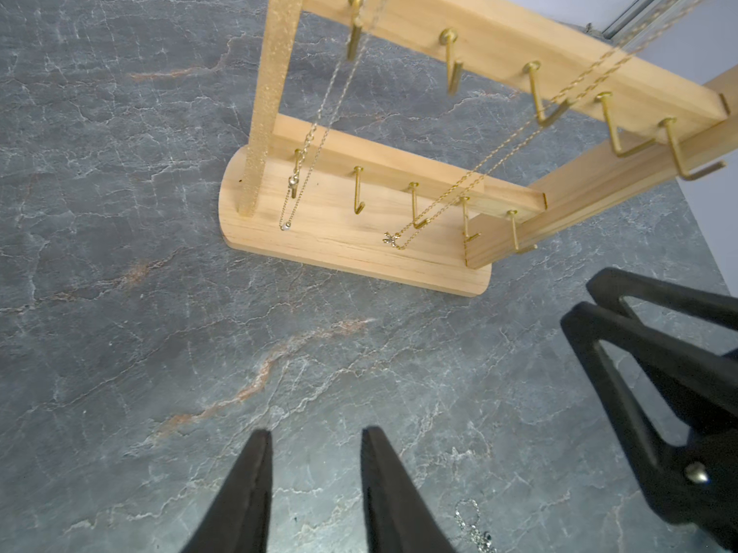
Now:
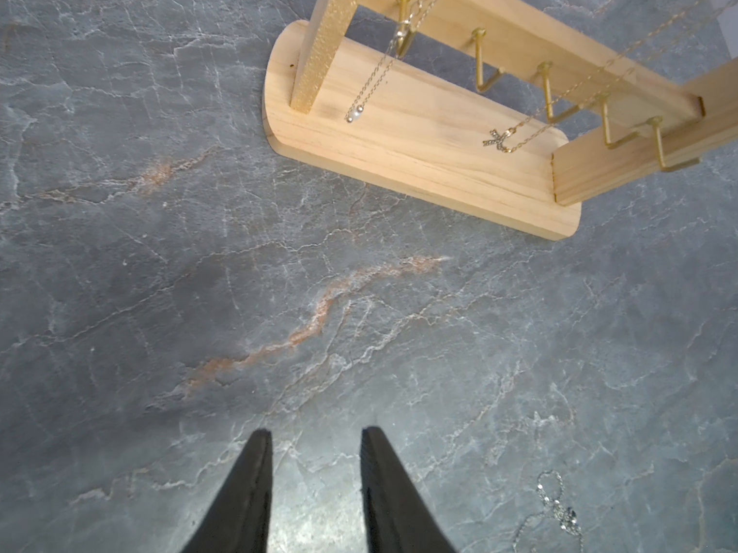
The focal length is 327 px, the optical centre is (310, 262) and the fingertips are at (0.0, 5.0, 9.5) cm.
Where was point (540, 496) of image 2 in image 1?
[458, 522]
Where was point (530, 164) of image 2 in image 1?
[443, 236]
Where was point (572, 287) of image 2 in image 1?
[488, 336]
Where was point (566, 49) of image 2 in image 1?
[422, 175]
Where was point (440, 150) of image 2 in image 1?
[362, 233]
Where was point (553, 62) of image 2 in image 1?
[418, 182]
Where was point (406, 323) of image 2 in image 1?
[336, 376]
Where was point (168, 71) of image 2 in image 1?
[146, 193]
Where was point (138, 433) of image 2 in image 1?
[117, 475]
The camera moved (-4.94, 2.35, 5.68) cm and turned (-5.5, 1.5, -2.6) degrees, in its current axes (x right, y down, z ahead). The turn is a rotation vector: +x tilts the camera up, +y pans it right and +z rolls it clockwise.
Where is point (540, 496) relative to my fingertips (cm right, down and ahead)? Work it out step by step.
In image 1: (458, 522)
Lens distortion: small
Without the rotation = (458, 522) rotated by (5.5, -1.5, 2.6) degrees = (428, 478)
Parallax in x = 428 - 540 = -112 px
Pixels from centre = 428 - 310 = 118 px
Depth = (focal length * move right - pixels from centre * move ahead) / parallax = (327 * (-4.94) - 118 * 5.68) / (-112) = (-1615.38 - 670.24) / (-112) = -2285.62 / (-112) = 20.4 cm
Right of the camera ~ 14.4 cm
Down from the camera ~ 13.8 cm
From the fingertips = (right, down, depth) - fingertips = (14.4, 13.8, 20.4) - (0.0, 5.0, 9.5) = (14.4, 8.8, 10.9) cm
Would the fingertips close on that exact spot? no
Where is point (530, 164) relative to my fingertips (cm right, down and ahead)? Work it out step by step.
In image 1: (443, 236)
Lens distortion: small
Without the rotation = (443, 236) rotated by (5.5, -1.5, 2.6) degrees = (436, 210)
Parallax in x = 436 - 530 = -94 px
Pixels from centre = 436 - 310 = 126 px
Depth = (focal length * move right - pixels from centre * move ahead) / parallax = (327 * (-4.94) - 126 * 5.68) / (-94) = (-1615.38 - 715.68) / (-94) = -2331.06 / (-94) = 24.8 cm
Right of the camera ~ 16.7 cm
Down from the camera ~ -7.0 cm
From the fingertips = (right, down, depth) - fingertips = (16.7, -7.0, 24.8) - (0.0, 5.0, 9.5) = (16.7, -12.0, 15.3) cm
Would the fingertips close on that exact spot? no
